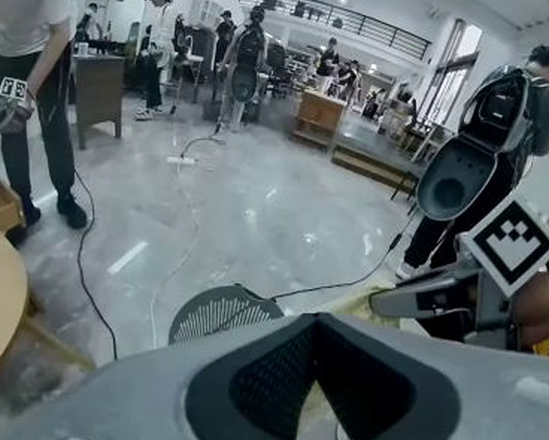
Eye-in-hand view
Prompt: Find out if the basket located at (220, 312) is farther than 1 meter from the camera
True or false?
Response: false

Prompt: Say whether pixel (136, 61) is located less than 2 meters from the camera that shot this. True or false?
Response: false

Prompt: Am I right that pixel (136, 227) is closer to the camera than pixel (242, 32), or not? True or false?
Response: true

